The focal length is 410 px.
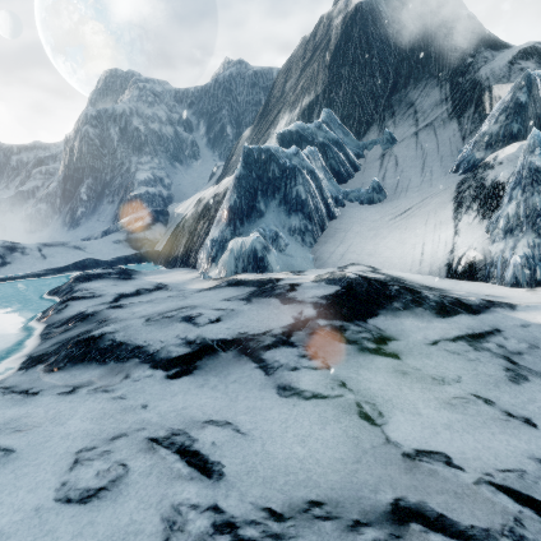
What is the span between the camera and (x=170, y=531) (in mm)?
3792

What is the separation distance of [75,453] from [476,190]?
69.0 ft

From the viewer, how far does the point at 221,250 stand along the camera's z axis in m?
22.9

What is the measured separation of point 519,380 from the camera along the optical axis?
758 centimetres

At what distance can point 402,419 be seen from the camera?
6124 millimetres

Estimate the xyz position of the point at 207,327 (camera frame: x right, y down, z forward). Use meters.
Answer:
(-1.58, 1.38, 9.77)

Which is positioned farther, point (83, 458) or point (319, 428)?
point (319, 428)

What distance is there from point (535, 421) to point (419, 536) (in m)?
3.41

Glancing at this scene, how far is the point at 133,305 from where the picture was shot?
533 inches

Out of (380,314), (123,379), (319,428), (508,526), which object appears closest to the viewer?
(508,526)

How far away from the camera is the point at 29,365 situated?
9.41m

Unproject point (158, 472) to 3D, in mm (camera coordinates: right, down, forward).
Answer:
(-1342, 2406, 4696)

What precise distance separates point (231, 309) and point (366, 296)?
3683 millimetres

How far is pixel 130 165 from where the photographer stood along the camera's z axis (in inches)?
2410

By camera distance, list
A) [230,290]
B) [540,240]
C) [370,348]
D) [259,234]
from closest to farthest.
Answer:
[370,348] < [230,290] < [540,240] < [259,234]

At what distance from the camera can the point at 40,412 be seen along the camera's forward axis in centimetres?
654

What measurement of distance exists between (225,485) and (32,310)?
17.1 meters

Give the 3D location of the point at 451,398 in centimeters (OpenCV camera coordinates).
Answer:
(275, 200, 678)

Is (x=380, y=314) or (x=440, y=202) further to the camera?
(x=440, y=202)

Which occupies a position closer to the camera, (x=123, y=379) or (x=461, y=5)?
(x=123, y=379)

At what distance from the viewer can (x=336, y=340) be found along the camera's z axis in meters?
9.03

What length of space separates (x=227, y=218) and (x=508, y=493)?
68.3ft

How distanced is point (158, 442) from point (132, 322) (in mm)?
5871
